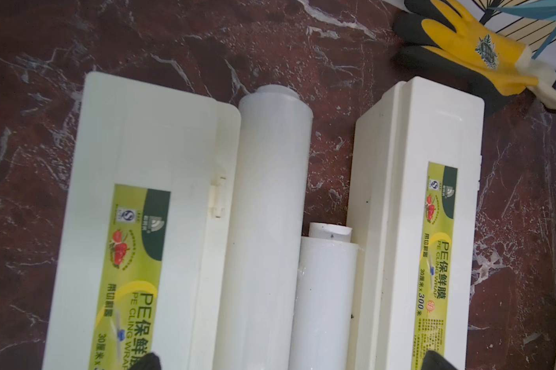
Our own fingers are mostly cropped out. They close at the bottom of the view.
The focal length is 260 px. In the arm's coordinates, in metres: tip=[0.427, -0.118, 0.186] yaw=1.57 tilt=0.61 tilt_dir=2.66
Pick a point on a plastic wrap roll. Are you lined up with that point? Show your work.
Plastic wrap roll: pixel (252, 349)
Where the gripper would land if lowered vertically: (245, 295)
Offset right in the image ~ 0.005 m
Offset up in the image ~ -0.038 m
Image right, in the arm's axes = (cos(yaw), sin(yaw)) = (cos(1.57), sin(1.57)) = (0.001, 1.000)
Image up, in the arm's axes = (-sin(yaw), cos(yaw)) = (-1.000, 0.001)
Move = offset right * image right + offset up * image up = 0.005 * (0.001, 1.000) + (-0.038) * (-1.000, 0.001) = (0.038, 0.005) m
Goal = tip + move = (0.427, -0.118) + (0.038, 0.005) = (0.465, -0.113) m
Length of the move = sqrt(0.038**2 + 0.005**2) = 0.038 m
Lined up (within 0.02 m)? 0.038 >= 0.02, so no
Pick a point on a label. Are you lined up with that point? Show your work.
Label: pixel (129, 285)
Where the gripper would land if lowered vertically: (245, 295)
Offset right in the image ~ -0.070 m
Offset up in the image ~ 0.017 m
Image right, in the arm's axes = (cos(yaw), sin(yaw)) = (cos(1.57), sin(1.57)) = (0.001, 1.000)
Image up, in the arm's axes = (-sin(yaw), cos(yaw)) = (-1.000, 0.001)
Move = offset right * image right + offset up * image up = -0.070 * (0.001, 1.000) + 0.017 * (-1.000, 0.001) = (-0.017, -0.070) m
Goal = tip + move = (0.427, -0.118) + (-0.017, -0.070) = (0.410, -0.188) m
Length of the move = sqrt((-0.017)**2 + (-0.070)**2) = 0.072 m
Lined up (within 0.02 m)? 0.072 >= 0.02, so no
